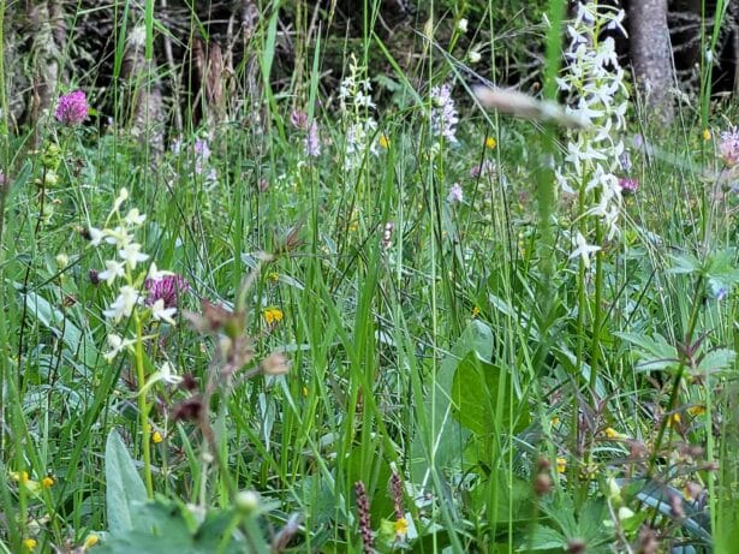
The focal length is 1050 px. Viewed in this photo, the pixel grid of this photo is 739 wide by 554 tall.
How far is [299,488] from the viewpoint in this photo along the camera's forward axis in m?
1.19

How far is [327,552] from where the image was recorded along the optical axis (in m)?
1.03

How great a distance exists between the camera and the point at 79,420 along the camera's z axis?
4.24ft

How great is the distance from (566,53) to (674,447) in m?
0.71

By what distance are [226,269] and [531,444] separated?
1.00 m

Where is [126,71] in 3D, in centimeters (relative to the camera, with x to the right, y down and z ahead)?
(-138, -117, 586)

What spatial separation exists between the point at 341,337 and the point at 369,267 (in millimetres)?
166

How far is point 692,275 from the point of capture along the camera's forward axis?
68.7 inches

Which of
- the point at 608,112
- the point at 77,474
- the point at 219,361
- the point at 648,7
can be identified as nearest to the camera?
the point at 219,361

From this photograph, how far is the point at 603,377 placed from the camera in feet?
5.31

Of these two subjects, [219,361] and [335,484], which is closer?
[219,361]

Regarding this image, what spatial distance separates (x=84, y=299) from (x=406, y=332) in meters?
0.70

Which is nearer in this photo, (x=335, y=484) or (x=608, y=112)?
(x=335, y=484)

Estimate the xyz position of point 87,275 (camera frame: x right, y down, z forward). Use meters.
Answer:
(-0.55, 0.00, 1.99)

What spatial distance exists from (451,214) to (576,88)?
0.54 meters

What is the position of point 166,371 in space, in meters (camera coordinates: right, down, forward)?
(-0.17, 0.08, 0.85)

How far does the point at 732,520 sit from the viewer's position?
912mm

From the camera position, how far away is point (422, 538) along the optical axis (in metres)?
1.00

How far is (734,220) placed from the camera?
252cm

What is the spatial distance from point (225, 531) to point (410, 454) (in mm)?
689

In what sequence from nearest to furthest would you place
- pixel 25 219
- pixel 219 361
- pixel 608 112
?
pixel 219 361, pixel 608 112, pixel 25 219

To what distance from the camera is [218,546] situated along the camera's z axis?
610mm
